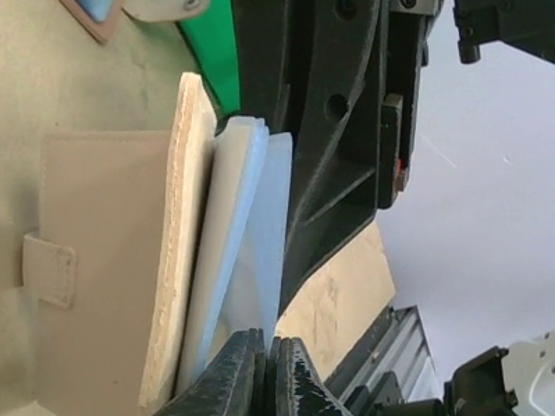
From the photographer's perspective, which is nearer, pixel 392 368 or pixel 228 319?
pixel 228 319

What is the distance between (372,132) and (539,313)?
611mm

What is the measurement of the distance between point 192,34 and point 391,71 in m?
0.22

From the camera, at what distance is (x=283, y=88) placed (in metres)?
0.22

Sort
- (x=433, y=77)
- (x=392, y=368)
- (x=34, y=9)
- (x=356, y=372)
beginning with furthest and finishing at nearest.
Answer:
(x=433, y=77), (x=392, y=368), (x=356, y=372), (x=34, y=9)

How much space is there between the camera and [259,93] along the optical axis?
223 millimetres

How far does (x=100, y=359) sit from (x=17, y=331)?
50 mm

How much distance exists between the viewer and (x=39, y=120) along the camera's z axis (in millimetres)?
280

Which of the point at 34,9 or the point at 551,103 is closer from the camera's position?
the point at 34,9

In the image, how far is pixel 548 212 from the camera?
0.72 m

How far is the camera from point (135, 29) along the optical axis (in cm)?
37.3

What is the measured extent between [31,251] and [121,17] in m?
0.19

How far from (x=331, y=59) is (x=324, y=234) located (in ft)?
0.23

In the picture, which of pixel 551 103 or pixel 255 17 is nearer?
pixel 255 17

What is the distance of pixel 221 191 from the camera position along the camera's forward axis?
15.1 cm

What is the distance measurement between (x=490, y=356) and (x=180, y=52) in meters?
0.34

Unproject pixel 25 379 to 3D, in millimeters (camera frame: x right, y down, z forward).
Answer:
(-98, 67, 232)

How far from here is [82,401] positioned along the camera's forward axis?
0.21m

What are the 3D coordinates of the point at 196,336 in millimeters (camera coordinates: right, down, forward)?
(-20, 31, 146)

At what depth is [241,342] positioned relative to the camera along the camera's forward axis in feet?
0.42

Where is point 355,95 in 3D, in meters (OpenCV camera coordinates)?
(0.028, -0.039, 0.213)

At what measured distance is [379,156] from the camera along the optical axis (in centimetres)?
24.4

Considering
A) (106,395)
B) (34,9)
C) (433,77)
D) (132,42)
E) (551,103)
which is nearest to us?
(106,395)
